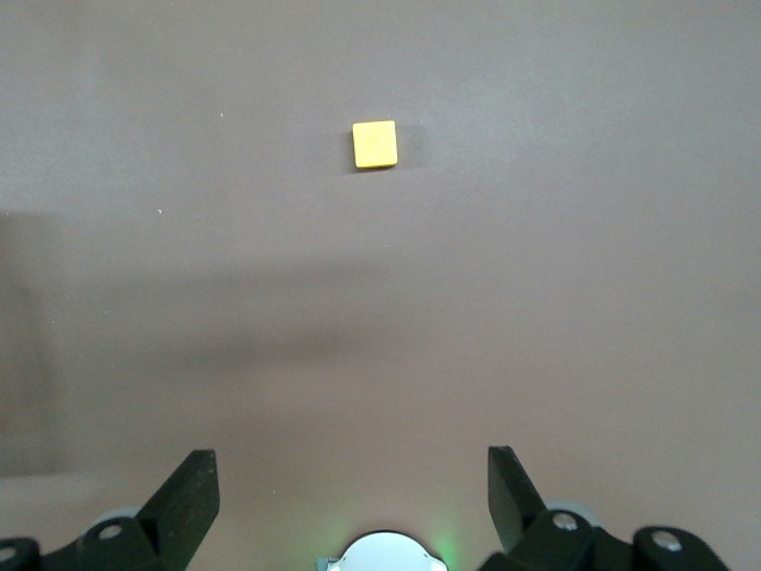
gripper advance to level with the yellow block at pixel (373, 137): 40 cm
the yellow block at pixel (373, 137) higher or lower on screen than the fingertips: higher
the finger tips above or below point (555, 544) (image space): above
